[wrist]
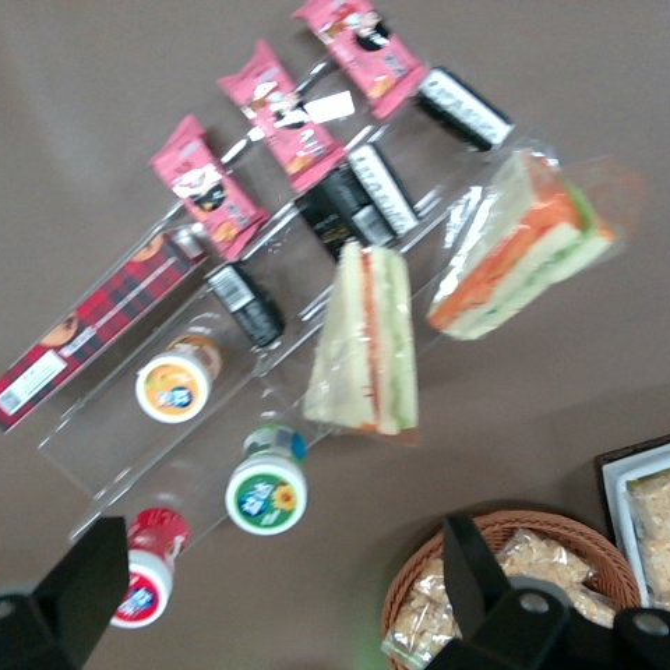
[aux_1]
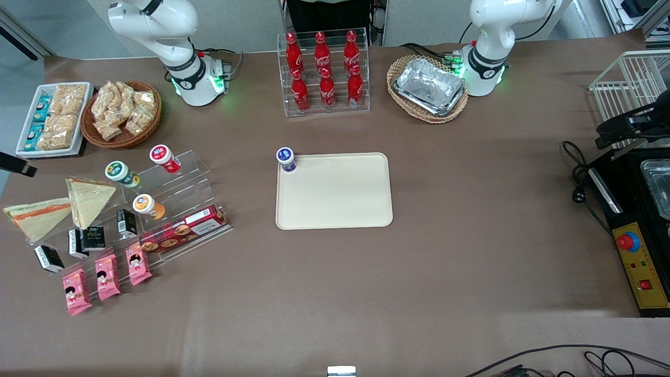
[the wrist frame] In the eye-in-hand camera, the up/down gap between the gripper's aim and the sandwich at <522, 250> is 8.3 centimetres up.
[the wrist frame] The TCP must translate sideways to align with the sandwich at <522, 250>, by 13.3 centimetres right.
